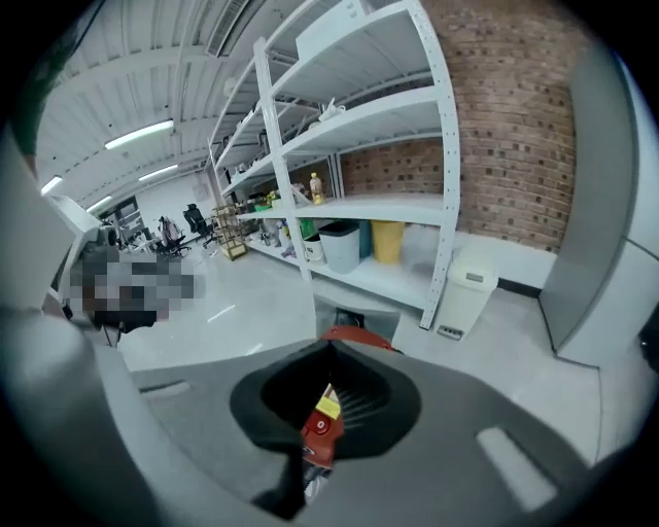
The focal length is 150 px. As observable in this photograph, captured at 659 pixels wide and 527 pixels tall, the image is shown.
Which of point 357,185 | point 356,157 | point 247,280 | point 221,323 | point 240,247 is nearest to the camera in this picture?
point 221,323

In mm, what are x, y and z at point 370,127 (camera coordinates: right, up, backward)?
(189, 663, -594)

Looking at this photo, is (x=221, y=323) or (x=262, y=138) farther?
(x=221, y=323)

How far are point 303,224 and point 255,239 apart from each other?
829 mm

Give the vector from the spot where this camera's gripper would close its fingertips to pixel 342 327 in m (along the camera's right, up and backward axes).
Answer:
(0.034, -0.095, -0.239)

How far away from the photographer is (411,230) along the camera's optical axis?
115.2 cm

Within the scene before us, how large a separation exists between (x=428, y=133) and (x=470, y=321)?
106.4 centimetres

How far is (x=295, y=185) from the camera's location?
4.660 ft

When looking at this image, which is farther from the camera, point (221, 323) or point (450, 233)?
point (221, 323)

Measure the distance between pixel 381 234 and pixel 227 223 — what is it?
91.39 inches

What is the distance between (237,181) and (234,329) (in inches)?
59.22

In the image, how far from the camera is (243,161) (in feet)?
6.614

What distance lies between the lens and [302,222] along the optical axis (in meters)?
1.640

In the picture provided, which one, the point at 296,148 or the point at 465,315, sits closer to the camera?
the point at 465,315

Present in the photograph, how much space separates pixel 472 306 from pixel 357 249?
0.679 m

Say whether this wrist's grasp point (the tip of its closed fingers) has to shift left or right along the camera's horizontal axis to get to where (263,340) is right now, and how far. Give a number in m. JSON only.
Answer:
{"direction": "left", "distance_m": 0.408}

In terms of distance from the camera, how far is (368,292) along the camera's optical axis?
1070 mm

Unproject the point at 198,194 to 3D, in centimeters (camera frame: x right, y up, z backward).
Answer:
(-522.7, 277.9, -471.0)

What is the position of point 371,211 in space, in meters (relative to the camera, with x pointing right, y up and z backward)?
(0.177, 0.233, -0.651)

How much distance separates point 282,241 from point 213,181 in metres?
5.539

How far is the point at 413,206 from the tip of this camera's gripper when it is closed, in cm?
64.5

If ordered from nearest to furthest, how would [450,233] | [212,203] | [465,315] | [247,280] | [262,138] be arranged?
[450,233] → [465,315] → [262,138] → [247,280] → [212,203]

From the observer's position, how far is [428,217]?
0.498m

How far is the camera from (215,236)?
3486 mm

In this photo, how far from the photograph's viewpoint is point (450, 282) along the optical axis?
0.530 meters

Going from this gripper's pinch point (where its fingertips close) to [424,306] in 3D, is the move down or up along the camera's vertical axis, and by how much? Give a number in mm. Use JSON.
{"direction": "down", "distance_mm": 151}

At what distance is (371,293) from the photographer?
41.69 inches
